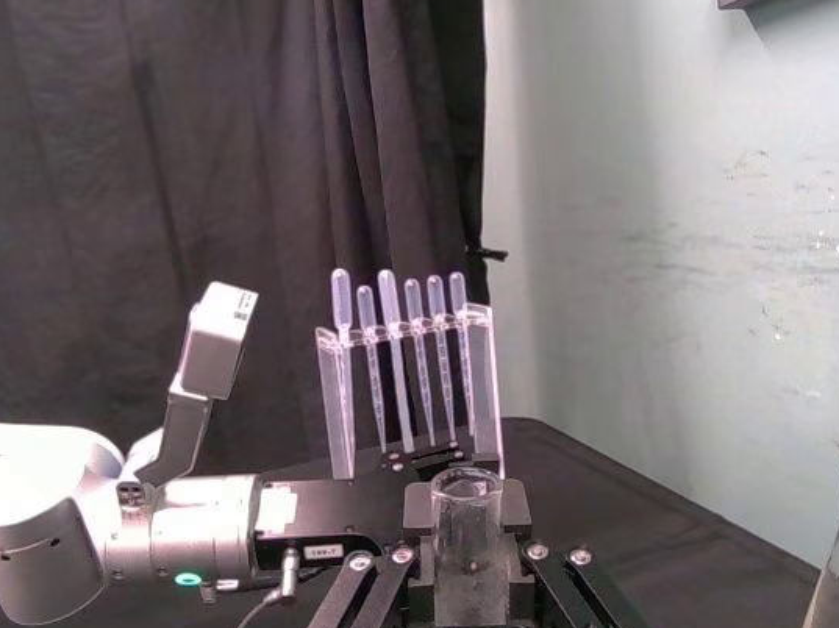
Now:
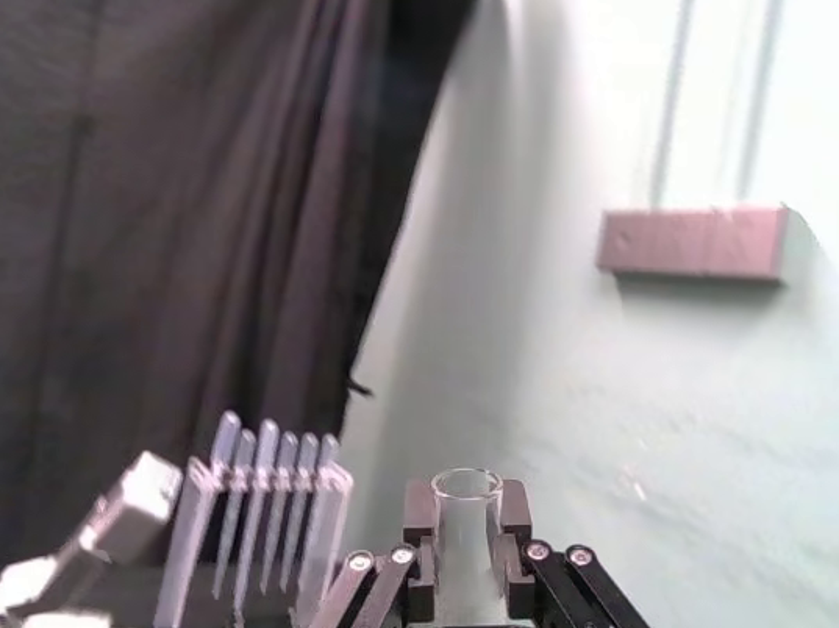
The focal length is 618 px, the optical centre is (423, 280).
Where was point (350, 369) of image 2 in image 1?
[478, 237]
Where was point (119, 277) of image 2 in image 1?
[226, 210]
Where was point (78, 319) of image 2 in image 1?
[205, 260]
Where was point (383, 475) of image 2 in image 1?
[545, 334]
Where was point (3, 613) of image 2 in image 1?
[134, 479]
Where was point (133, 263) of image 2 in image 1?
[234, 192]
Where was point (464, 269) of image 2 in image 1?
[566, 88]
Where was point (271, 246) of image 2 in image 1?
[352, 125]
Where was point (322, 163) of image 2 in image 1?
[371, 12]
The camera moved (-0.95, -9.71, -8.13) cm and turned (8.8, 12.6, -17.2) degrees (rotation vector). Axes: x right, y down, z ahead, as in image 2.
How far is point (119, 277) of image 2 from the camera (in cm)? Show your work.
Match in image 1: (226, 210)
Lens distortion: small
Corrected for the turn = (226, 210) rotated by (-8.8, -12.6, 17.2) degrees = (87, 221)
Parallax in y = 221 - 277 = -56 px
Pixels from centre = 221 - 280 = -59 px
Depth = (focal length × move down - pixels from centre × move ahead) / parallax = (618 × (-9.71) - (-59) × (-8.13)) / (-56) = (-6000.78 - 479.67) / (-56) = -6480.45 / (-56) = 115.7 cm
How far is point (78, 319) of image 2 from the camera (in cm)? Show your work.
Match in image 1: (205, 260)
Lens distortion: small
Corrected for the turn = (205, 260) rotated by (-8.8, -12.6, 17.2) degrees = (42, 265)
Parallax in y = 265 - 319 = -54 px
Pixels from centre = 265 - 280 = -15 px
Depth = (focal length × move down - pixels from centre × move ahead) / parallax = (618 × (-9.71) - (-15) × (-8.13)) / (-54) = (-6000.78 - 121.95) / (-54) = -6122.73 / (-54) = 113.4 cm
